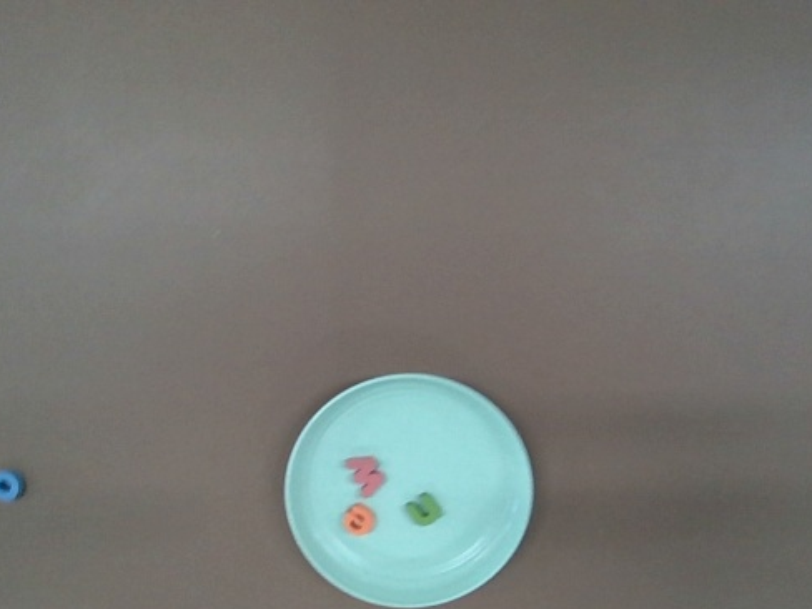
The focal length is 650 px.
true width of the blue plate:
19.9 centimeters
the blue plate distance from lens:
52.9 centimeters
